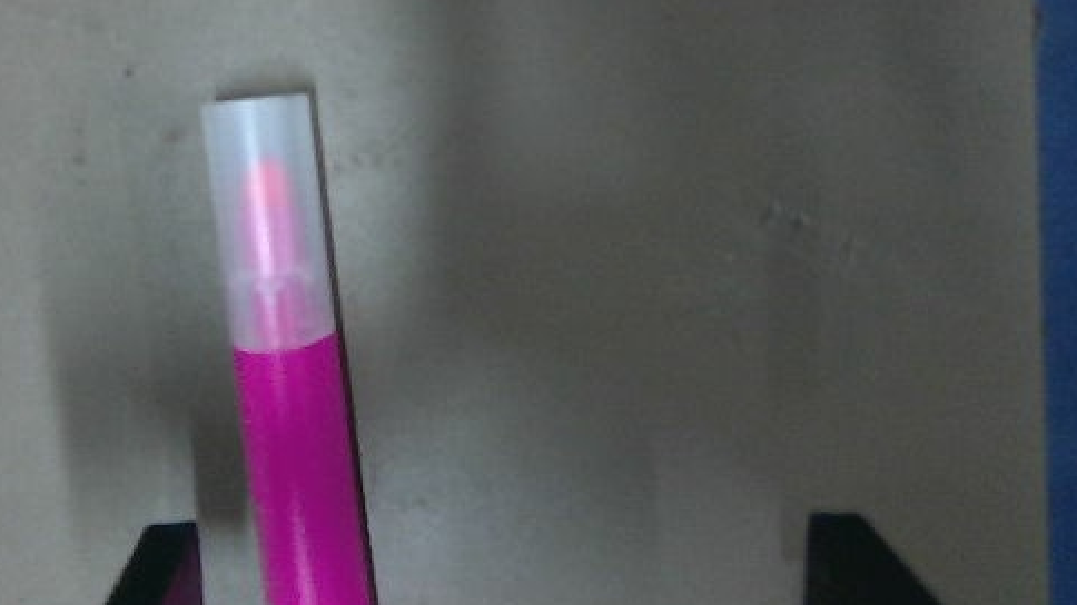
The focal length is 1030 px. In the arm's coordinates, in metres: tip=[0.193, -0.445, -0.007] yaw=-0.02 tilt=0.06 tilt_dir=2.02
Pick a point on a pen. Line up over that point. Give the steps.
Pen: pixel (261, 147)
Where the gripper would land: (497, 539)
Gap right in the picture ≈ -0.033 m
Gap up in the picture ≈ 0.062 m
Picture right, in the arm's axes = (cos(yaw), sin(yaw)) = (cos(-0.02), sin(-0.02)) = (1.000, -0.020)
Picture up, in the arm's axes = (-sin(yaw), cos(yaw)) = (0.020, 1.000)
Move = gap right × picture right + gap up × picture up = -0.033 × (1.000, -0.020) + 0.062 × (0.020, 1.000) = (-0.032, 0.063) m
Goal = tip + move = (0.193, -0.445) + (-0.032, 0.063) = (0.161, -0.382) m
Distance to move = √((-0.032)² + 0.063²) = 0.071 m
Lined up to begin with (within 0.02 m)? 0.071 ≥ 0.02, so no
